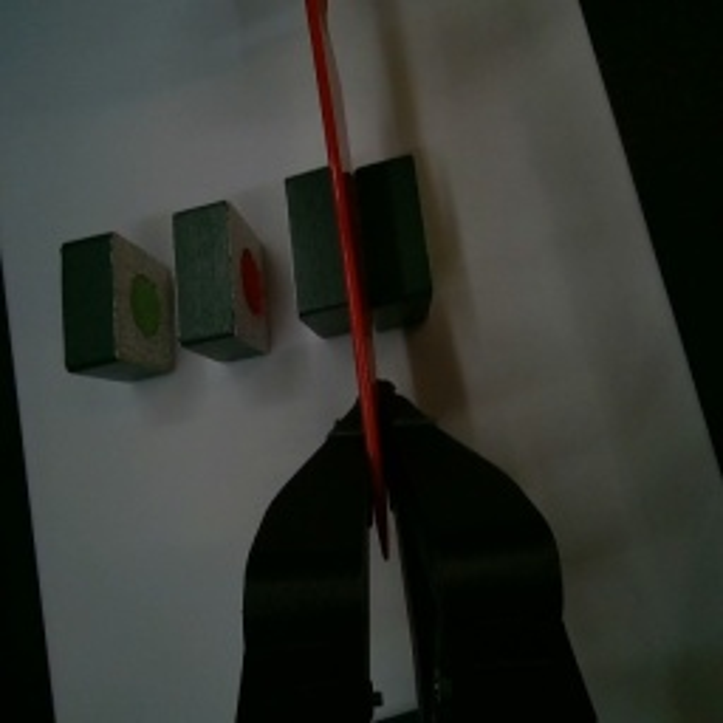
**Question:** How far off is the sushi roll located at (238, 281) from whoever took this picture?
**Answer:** The sushi roll located at (238, 281) sits about 14.8 centimetres away.

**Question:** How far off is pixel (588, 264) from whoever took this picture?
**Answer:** Pixel (588, 264) sits about 16.0 centimetres away.

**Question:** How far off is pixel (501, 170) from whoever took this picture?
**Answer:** Pixel (501, 170) sits about 16.6 centimetres away.

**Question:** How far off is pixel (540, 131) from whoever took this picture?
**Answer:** Pixel (540, 131) sits about 16.5 centimetres away.

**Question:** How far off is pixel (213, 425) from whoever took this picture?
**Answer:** Pixel (213, 425) sits about 17.8 centimetres away.

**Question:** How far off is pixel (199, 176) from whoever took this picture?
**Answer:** Pixel (199, 176) sits about 18.5 centimetres away.

